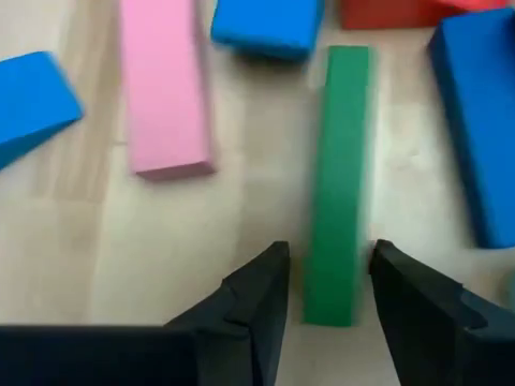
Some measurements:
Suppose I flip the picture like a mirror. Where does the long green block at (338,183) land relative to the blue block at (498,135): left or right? right
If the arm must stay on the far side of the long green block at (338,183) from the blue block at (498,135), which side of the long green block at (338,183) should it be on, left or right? left
